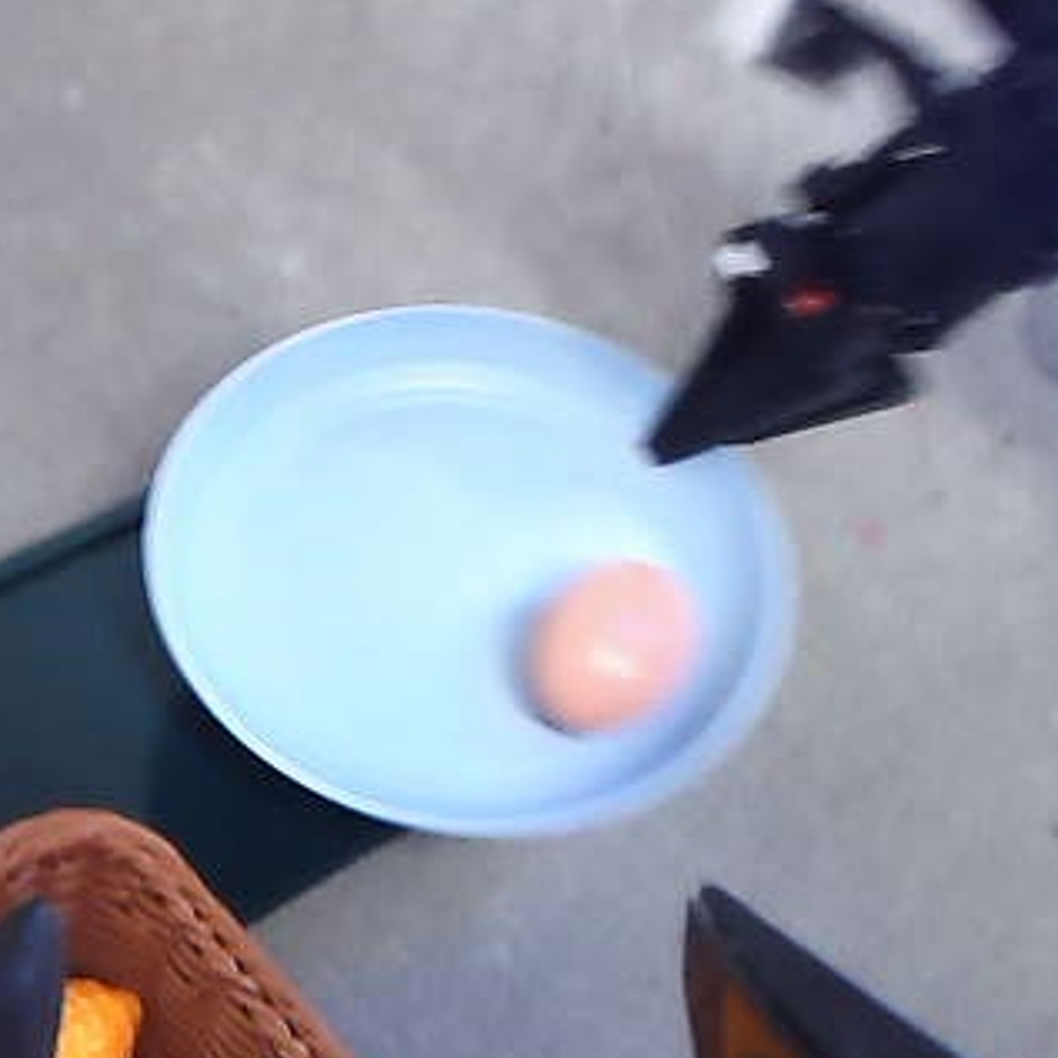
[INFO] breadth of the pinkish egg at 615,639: 67 millimeters
